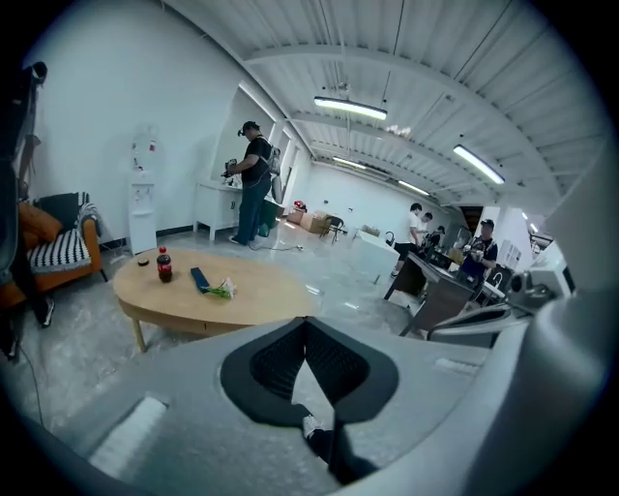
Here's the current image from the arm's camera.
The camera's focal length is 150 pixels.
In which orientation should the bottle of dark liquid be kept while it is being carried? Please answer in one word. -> Upright
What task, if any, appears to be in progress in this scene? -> The exact task is unclear, but the gripper faces a wooden table with a few items on it while people work in the background.
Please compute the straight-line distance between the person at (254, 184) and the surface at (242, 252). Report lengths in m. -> 0.95 metres
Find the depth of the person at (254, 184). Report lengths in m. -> 1.81 metres
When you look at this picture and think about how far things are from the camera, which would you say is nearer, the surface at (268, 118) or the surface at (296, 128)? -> the surface at (268, 118)
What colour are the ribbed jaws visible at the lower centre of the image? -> The ribbed jaws are black.
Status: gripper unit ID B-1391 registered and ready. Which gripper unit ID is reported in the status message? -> Unit ID B-1391
